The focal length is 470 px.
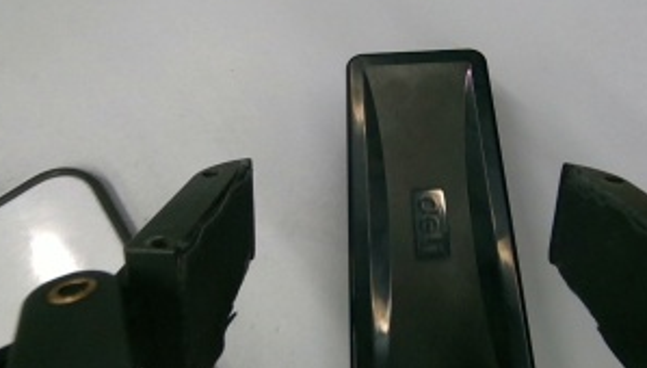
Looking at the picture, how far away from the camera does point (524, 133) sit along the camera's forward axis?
6.80 inches

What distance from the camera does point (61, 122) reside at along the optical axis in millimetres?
201

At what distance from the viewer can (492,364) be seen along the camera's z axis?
0.12 m

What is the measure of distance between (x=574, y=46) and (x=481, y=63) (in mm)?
60

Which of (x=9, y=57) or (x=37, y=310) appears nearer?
(x=37, y=310)

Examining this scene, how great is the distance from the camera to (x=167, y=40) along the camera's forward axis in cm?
20.9

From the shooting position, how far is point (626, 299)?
7.4cm

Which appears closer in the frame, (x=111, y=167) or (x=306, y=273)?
(x=306, y=273)

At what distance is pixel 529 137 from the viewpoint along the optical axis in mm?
172

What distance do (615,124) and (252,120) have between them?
0.14 meters

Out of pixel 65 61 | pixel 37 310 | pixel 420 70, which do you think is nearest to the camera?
pixel 37 310

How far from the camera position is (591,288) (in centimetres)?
8.4

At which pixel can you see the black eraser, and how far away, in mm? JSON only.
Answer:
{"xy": [433, 243], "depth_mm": 135}

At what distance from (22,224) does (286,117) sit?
0.10m

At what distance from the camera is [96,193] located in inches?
7.17

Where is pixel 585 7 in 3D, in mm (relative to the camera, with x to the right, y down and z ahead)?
(111, -75, 187)

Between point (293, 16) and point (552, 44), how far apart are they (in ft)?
0.36

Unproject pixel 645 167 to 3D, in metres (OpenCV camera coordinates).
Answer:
(0.117, -0.006, 0.162)
